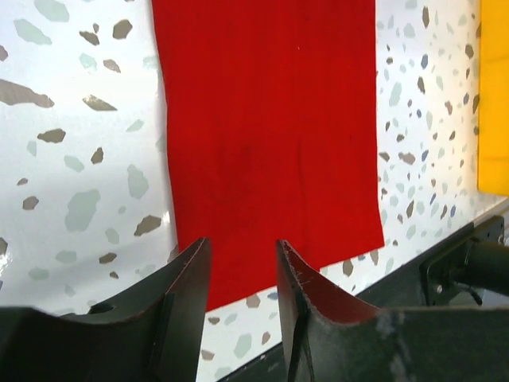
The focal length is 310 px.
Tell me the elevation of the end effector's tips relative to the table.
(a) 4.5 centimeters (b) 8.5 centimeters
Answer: b
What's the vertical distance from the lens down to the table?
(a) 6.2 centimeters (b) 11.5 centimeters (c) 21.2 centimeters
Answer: c
